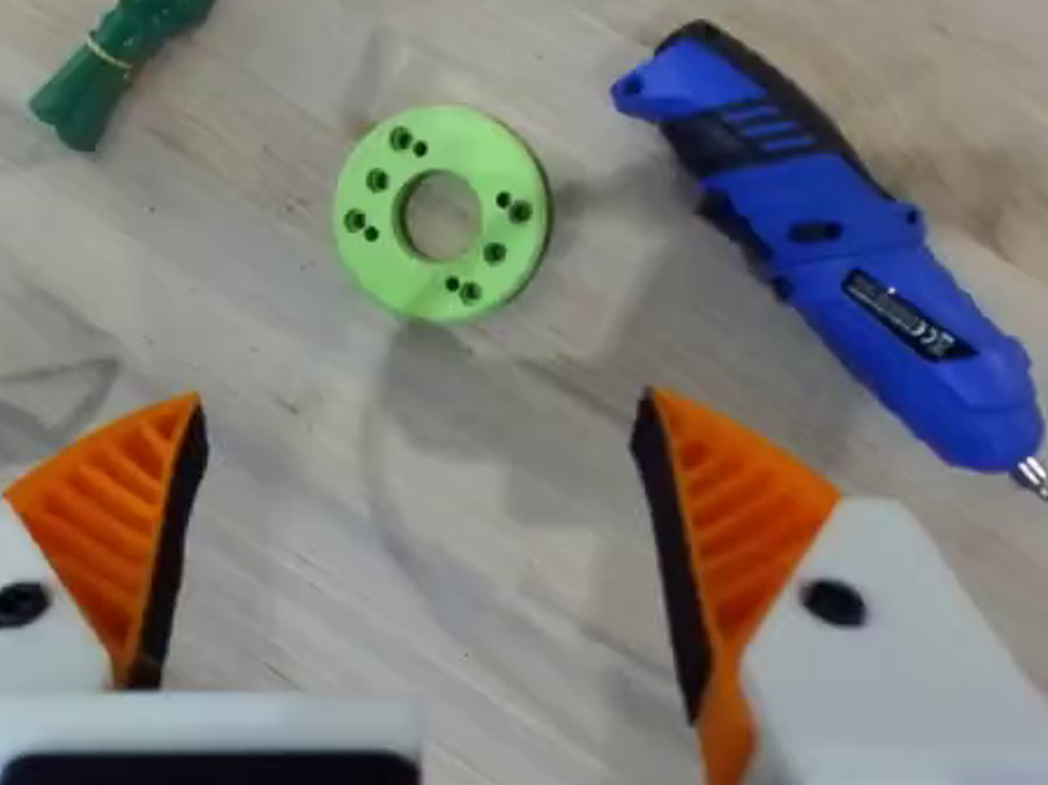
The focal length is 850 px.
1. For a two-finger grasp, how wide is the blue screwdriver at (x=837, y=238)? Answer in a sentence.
My estimate is 5.4 centimeters.
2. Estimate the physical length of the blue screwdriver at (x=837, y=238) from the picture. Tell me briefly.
Roughly 20.2 centimeters.
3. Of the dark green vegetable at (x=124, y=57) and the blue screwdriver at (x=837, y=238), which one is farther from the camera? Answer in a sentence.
It would be the dark green vegetable.
